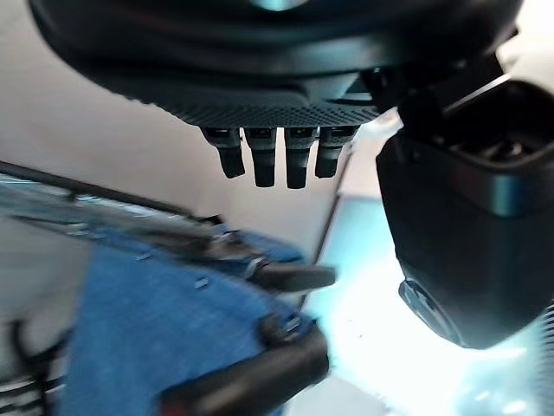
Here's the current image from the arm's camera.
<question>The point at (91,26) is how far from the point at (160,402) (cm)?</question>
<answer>approx. 19.6 cm</answer>
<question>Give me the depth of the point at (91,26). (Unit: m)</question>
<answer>approx. 0.044 m</answer>
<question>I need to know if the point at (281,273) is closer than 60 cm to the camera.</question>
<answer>yes</answer>
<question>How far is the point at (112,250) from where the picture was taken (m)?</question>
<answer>approx. 0.408 m</answer>
